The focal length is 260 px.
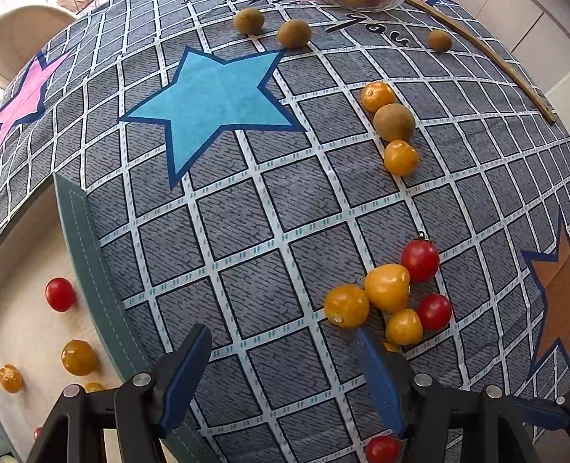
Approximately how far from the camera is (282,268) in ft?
0.434

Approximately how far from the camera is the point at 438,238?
0.448 ft

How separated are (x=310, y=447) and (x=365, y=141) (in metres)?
0.186

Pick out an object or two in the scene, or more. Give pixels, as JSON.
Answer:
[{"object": "red tomato", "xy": [59, 293]}]

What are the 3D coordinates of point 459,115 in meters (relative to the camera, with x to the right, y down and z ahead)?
(0.140, -0.099, 0.160)

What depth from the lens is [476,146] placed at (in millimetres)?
154

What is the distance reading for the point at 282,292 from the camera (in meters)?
0.129

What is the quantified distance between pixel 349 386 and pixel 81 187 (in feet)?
0.721

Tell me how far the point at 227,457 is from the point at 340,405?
76 mm

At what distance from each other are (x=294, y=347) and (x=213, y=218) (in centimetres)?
8.1

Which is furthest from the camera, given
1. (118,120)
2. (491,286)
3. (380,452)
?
(118,120)

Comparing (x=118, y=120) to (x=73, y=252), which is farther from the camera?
(x=118, y=120)

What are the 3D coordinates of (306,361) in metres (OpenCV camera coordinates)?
(0.012, 0.067, 0.122)

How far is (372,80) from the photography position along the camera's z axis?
0.542 feet

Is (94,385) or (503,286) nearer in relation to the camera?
(94,385)

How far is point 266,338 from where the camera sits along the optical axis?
0.404ft

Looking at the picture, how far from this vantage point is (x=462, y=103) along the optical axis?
165 mm

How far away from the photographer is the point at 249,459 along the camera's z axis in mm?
106
